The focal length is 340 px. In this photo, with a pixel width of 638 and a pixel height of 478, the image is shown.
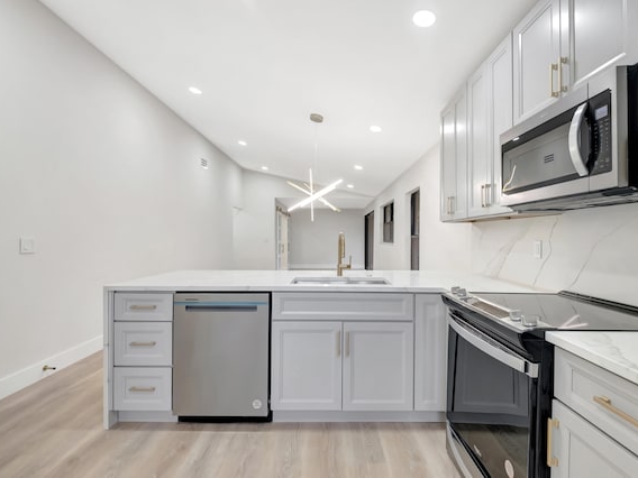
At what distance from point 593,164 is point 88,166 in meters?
4.08

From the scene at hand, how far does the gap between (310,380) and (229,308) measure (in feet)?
2.24

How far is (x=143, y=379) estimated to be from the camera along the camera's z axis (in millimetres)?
2144

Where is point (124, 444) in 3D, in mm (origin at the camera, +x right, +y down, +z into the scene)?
(-1101, 1168, 1965)

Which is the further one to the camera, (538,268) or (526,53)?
(538,268)

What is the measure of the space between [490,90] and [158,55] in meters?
3.18

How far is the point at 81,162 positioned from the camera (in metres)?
3.43

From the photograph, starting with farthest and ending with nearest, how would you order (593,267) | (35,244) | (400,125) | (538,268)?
(400,125) > (35,244) > (538,268) > (593,267)

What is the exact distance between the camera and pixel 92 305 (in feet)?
11.7

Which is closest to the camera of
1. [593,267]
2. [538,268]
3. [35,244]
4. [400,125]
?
[593,267]

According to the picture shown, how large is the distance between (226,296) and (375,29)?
1.98 meters

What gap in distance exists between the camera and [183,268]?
5689 millimetres

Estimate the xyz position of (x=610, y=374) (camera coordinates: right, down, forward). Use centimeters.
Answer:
(77, 36, 88)

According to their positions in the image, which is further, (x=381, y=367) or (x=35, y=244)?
(x=35, y=244)

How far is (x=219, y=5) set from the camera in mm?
2469

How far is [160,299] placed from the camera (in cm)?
214

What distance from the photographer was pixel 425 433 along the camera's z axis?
2.06 meters

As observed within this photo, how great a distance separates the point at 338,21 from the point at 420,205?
9.85 feet

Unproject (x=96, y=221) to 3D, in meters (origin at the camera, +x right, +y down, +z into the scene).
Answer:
(-2.32, -0.18, 3.62)

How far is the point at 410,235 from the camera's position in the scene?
5654mm

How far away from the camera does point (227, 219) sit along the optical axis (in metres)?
7.96

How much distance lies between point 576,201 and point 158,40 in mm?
3576
